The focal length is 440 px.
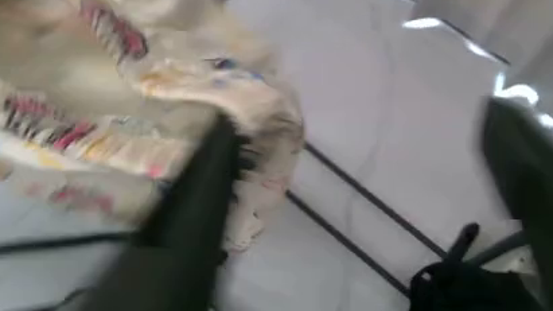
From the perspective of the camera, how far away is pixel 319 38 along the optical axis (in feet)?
4.585

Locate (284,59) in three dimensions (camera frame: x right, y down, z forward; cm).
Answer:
(2.8, -30.2, 136.6)

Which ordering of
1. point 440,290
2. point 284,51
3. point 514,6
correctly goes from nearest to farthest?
point 440,290 → point 514,6 → point 284,51

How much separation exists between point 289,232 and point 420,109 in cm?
54.9

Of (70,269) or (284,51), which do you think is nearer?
(70,269)

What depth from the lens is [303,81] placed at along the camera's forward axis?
1339 mm

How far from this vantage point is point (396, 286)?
3.630 ft

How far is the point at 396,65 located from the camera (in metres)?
1.358

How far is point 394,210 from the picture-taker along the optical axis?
3.896 ft

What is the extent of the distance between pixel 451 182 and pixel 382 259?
0.310 m

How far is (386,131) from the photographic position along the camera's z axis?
127.9 centimetres

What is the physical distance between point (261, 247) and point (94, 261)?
38.9 centimetres

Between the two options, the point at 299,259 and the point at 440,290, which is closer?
the point at 440,290

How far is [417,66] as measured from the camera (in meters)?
1.355

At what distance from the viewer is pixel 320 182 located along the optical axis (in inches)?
47.81

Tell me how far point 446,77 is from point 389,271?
0.644 m

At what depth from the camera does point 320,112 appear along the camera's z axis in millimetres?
1304

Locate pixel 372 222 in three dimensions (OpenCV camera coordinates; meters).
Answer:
(0.260, 0.181, 1.169)

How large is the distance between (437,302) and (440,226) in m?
0.540

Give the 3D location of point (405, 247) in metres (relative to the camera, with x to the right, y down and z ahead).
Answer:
(0.345, 0.243, 1.146)

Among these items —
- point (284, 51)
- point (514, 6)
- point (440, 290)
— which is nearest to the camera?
point (440, 290)

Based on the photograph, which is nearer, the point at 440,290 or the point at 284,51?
the point at 440,290

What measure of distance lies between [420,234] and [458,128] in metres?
0.361
